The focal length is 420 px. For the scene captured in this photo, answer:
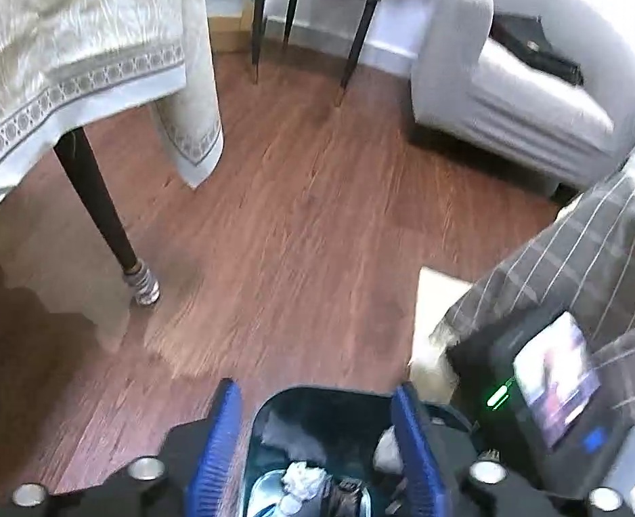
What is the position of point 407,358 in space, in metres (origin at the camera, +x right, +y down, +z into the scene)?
(0.166, 0.183, 0.736)

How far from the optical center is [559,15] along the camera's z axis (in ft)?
3.73

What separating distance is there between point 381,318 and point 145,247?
485 millimetres

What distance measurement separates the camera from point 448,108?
1078 millimetres

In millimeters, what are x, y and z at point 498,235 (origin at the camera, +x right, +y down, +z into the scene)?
(482, -66, 1036)

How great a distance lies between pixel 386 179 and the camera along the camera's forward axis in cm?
108.5

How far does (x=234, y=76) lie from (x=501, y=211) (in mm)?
973

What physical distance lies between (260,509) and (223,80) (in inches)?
49.79

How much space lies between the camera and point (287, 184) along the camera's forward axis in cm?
98.7

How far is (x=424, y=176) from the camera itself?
1.13 m

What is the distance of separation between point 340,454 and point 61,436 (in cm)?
43.0

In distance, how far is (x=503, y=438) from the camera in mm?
137

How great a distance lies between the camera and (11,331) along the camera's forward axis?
59.4 centimetres

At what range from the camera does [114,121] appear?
1043 millimetres

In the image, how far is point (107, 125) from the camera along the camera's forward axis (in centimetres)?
102.6

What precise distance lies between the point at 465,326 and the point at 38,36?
0.51 metres

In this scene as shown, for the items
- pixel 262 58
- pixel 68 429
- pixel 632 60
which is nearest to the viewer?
pixel 68 429

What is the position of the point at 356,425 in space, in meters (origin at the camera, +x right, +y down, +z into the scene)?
(0.044, 0.186, 0.437)

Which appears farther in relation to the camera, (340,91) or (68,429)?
(340,91)

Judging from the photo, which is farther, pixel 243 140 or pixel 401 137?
pixel 401 137

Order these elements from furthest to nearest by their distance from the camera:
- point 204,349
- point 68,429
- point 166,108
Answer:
point 204,349 > point 68,429 > point 166,108

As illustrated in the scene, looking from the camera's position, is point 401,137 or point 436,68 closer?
point 436,68

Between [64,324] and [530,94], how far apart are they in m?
1.22
